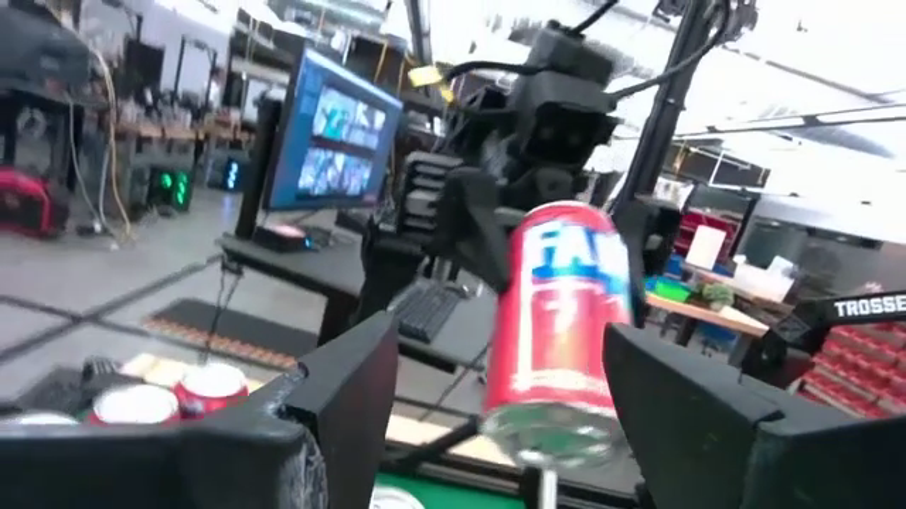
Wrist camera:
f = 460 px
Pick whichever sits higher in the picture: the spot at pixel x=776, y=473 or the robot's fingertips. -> The robot's fingertips.
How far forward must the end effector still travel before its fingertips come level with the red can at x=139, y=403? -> 7.9in.
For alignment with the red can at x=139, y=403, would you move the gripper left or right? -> Left.
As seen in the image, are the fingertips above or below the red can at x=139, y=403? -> Above.
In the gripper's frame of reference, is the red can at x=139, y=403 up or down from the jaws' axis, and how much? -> Down 6.9in.
